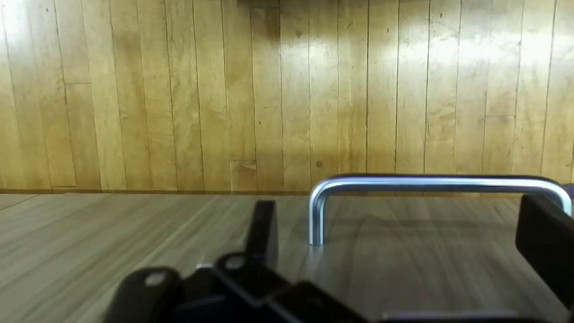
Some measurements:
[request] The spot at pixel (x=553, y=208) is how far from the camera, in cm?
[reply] 13.9 cm
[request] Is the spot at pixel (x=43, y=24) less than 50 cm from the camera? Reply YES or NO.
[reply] NO
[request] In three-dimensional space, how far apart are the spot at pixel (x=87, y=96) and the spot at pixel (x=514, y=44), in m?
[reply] 0.818 m
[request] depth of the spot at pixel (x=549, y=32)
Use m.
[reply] 0.790 m
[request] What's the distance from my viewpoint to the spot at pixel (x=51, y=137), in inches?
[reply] 37.3 in
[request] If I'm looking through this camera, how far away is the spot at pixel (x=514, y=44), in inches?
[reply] 31.5 in
